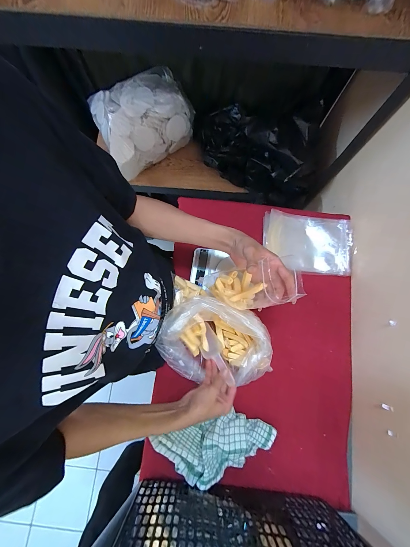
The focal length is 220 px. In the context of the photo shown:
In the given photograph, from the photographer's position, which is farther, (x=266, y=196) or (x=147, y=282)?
(x=266, y=196)

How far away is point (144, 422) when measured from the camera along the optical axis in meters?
0.405

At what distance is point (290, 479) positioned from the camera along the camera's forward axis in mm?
508

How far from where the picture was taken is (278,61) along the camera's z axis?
42.1 cm

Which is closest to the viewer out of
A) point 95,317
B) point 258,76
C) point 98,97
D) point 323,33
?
point 95,317

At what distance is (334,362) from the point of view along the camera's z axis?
586 mm

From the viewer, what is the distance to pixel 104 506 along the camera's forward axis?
3.058 feet

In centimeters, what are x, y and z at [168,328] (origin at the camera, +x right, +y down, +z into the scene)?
(-7.7, 11.7, 46.0)

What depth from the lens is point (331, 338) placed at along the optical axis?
1.937ft

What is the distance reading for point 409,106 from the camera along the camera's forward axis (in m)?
0.485

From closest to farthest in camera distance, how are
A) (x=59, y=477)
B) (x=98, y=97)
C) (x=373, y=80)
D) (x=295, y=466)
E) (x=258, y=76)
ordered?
(x=59, y=477), (x=258, y=76), (x=295, y=466), (x=373, y=80), (x=98, y=97)

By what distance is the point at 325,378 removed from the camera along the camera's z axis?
586 mm

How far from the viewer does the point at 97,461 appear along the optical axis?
1.322m

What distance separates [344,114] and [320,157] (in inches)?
6.20

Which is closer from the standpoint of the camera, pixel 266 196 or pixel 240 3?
pixel 240 3

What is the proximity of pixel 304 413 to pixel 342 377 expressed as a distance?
0.140 meters

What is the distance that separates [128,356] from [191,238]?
0.259m

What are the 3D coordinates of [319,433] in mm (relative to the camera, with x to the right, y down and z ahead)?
(287, 399, 545)

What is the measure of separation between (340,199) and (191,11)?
60.6cm

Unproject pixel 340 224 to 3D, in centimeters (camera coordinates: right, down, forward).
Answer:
(37.4, -13.5, 60.4)

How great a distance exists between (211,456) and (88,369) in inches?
14.84

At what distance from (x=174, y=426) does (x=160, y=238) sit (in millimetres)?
370
